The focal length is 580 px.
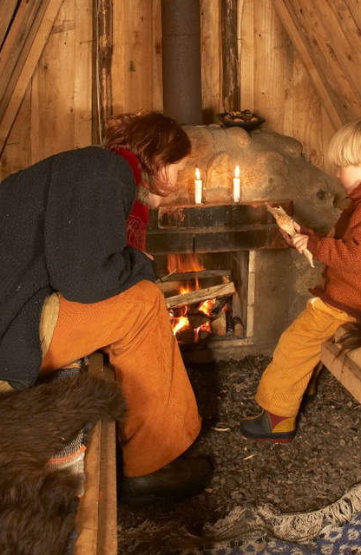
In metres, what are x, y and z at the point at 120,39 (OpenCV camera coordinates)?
(-0.39, -1.52, 3.59)

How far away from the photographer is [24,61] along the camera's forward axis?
3.55 meters

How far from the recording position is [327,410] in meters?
2.66

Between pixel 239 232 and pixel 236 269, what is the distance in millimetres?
478

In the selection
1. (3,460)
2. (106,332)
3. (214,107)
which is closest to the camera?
(3,460)

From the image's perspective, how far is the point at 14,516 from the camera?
1.27 meters

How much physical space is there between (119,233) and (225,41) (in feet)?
8.06

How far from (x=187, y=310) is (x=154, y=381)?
1106 millimetres

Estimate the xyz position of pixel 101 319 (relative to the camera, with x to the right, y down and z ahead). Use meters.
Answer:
(-0.22, 0.11, 1.78)

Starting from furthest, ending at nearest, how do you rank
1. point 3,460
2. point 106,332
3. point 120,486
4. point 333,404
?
point 333,404, point 120,486, point 106,332, point 3,460

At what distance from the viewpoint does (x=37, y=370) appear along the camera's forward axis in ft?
5.67

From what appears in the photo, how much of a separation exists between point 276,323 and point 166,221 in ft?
2.71

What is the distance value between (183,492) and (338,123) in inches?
102

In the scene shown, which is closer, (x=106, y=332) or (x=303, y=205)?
(x=106, y=332)

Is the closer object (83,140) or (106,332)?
(106,332)

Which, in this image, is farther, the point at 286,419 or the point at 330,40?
the point at 330,40

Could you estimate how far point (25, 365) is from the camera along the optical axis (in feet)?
5.61

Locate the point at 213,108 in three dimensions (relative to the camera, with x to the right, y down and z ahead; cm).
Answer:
(22, -114, 379)

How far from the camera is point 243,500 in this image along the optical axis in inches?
85.8

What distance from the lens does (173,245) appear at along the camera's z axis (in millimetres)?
2765

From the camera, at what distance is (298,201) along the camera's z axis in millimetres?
3020

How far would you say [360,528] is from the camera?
198cm

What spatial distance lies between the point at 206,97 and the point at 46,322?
2.47 metres
